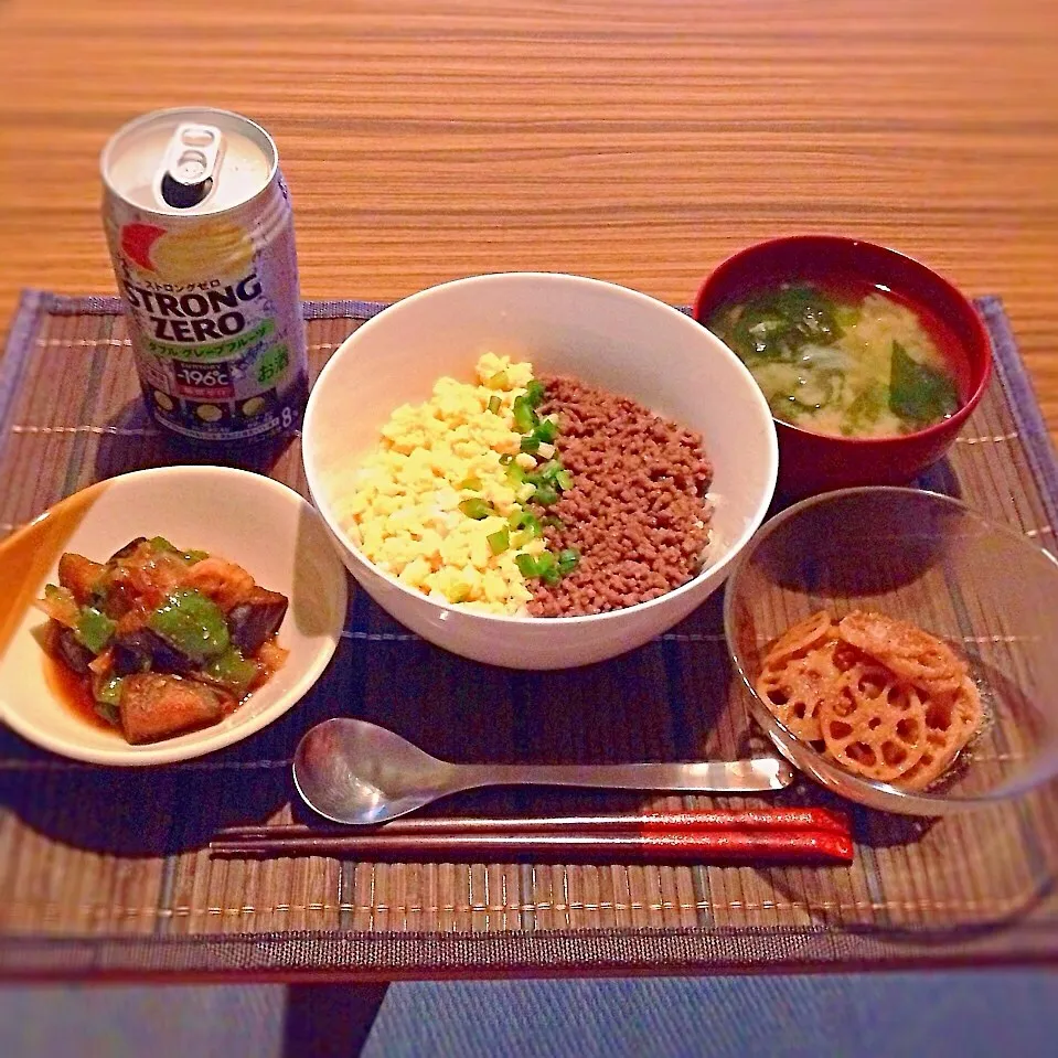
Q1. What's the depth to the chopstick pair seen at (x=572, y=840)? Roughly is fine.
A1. about 48 cm

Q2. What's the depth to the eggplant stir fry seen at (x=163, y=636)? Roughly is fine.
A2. about 50 cm

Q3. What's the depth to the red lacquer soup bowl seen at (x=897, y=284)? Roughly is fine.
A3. about 60 cm

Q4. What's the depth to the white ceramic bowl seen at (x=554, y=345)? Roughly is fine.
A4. about 58 cm

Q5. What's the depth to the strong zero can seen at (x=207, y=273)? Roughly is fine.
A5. about 51 cm

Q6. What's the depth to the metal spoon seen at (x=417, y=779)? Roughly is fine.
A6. about 49 cm

